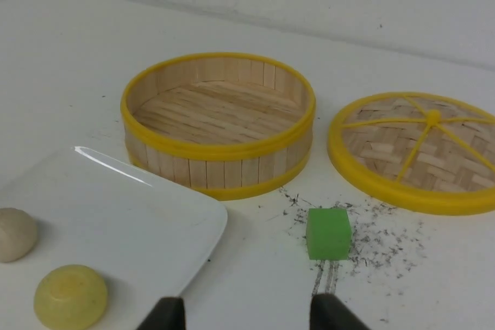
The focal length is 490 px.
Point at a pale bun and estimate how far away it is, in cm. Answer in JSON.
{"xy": [5, 234], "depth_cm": 40.0}
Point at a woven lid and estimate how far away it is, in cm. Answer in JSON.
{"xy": [430, 150], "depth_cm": 47.6}
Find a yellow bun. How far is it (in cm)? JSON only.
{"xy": [70, 298], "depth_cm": 34.6}
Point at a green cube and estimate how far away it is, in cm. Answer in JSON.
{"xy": [327, 232], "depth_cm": 39.7}
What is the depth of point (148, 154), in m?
0.473
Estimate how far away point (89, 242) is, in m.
0.432
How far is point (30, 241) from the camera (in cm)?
41.8
